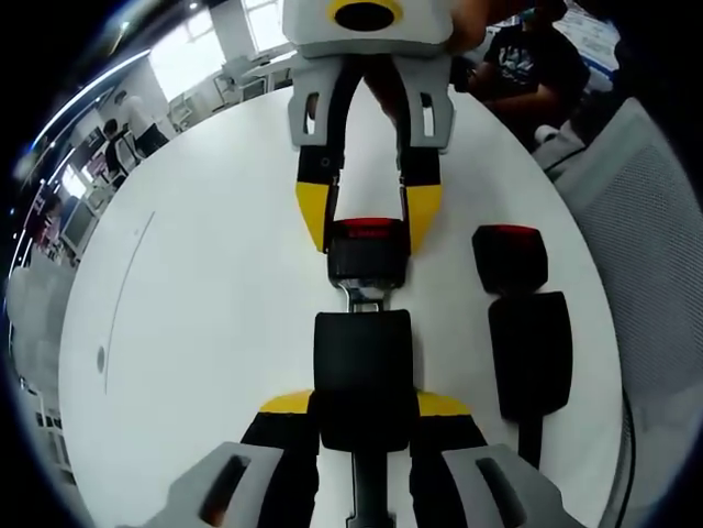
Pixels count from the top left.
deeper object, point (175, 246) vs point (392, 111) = point (175, 246)
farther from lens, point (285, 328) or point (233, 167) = point (233, 167)
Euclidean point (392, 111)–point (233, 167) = 24 cm
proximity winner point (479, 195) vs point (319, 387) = point (319, 387)
